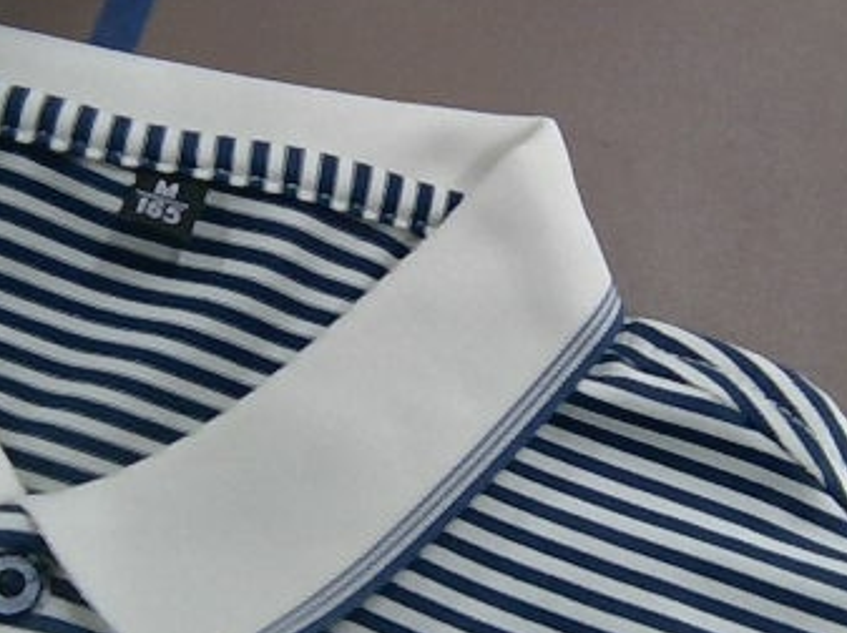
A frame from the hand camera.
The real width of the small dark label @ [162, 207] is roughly 0.5 inches.
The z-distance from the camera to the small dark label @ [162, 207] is 8.6 inches.
